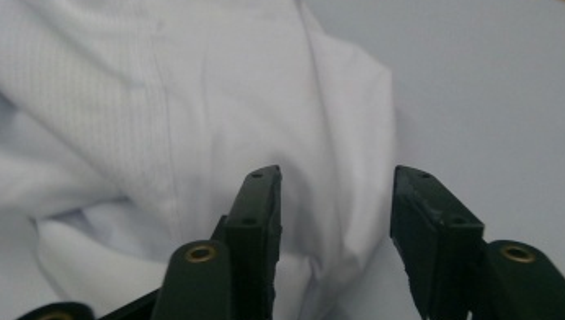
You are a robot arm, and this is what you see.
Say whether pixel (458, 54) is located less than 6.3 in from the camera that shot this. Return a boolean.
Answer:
False
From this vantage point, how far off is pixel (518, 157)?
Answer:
6.9 in.
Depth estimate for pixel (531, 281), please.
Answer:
2.2 in.
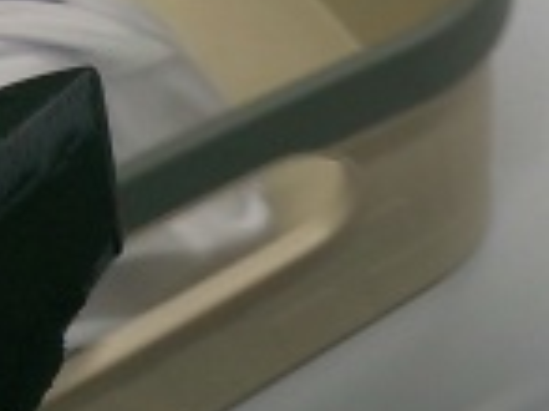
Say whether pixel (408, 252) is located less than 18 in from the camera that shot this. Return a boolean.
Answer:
True
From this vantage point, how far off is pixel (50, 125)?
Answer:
3.4 in.
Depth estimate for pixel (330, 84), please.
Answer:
5.7 in.
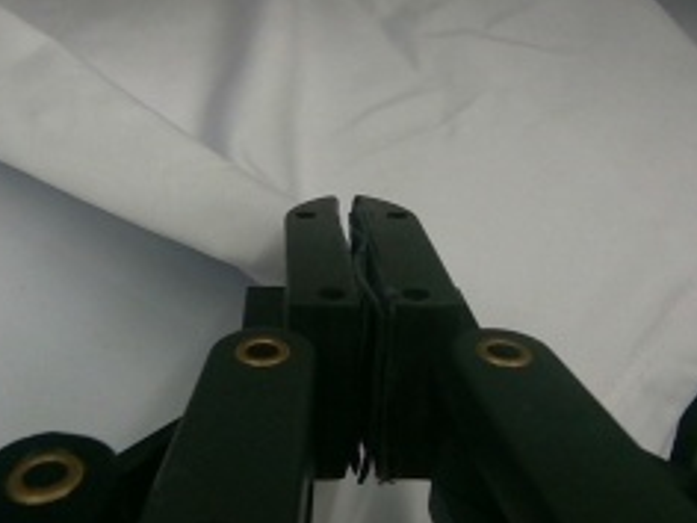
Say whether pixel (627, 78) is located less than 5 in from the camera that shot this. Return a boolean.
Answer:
False
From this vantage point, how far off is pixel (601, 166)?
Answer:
6.7 in.
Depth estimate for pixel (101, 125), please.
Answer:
5.2 in.
